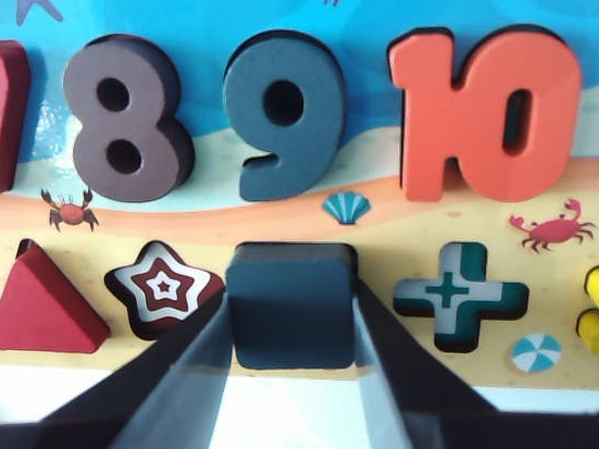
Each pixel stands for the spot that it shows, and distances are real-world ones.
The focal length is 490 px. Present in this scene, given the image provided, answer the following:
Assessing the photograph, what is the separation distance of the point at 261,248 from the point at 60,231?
60mm

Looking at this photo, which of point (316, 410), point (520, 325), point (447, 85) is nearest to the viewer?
point (447, 85)

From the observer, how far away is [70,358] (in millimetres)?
161

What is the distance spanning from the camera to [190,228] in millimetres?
137

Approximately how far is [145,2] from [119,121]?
0.03 metres

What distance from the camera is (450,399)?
6.6 cm

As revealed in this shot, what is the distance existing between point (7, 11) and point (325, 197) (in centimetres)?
8.8

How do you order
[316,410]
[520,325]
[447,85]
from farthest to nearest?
[316,410]
[520,325]
[447,85]

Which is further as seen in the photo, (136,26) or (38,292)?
(38,292)

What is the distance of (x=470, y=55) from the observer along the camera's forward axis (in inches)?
4.20

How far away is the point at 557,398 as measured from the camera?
15.0 centimetres

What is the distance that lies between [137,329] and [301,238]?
0.203ft

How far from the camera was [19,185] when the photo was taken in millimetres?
138

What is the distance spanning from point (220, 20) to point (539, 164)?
0.08 metres

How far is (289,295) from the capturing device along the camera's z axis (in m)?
0.12

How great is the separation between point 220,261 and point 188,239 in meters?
0.01

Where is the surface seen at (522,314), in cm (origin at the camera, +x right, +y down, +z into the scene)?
(6.2, 2.5, 13.5)

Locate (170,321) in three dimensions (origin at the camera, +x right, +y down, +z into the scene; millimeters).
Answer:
(-40, 30, 156)

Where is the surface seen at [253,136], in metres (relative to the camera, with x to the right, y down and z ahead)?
(-0.011, -0.021, 0.115)

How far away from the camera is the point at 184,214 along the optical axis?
0.14 meters

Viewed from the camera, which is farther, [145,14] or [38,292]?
[38,292]

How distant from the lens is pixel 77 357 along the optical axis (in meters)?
0.16
